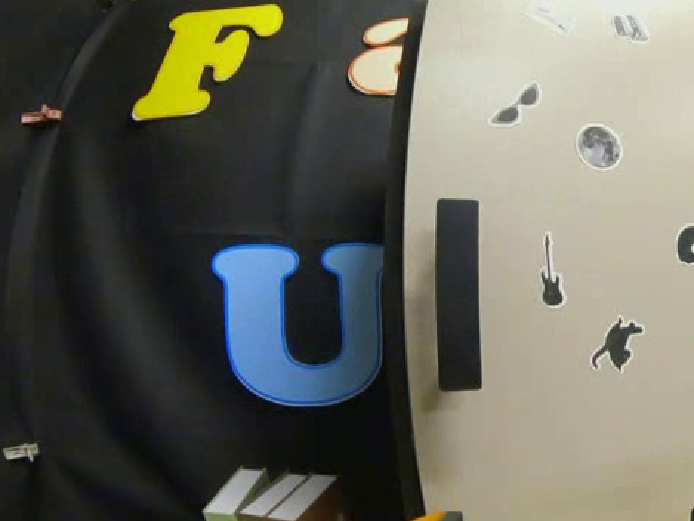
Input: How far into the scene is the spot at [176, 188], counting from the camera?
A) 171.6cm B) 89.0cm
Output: B
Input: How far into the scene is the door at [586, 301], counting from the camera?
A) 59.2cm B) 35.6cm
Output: B
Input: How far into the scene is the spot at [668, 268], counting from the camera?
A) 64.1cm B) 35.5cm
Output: B
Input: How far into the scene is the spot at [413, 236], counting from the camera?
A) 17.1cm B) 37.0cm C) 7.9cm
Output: B
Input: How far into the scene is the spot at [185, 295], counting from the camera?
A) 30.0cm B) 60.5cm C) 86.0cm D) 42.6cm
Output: C
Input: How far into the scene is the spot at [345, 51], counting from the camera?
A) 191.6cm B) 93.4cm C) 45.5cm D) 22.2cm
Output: B
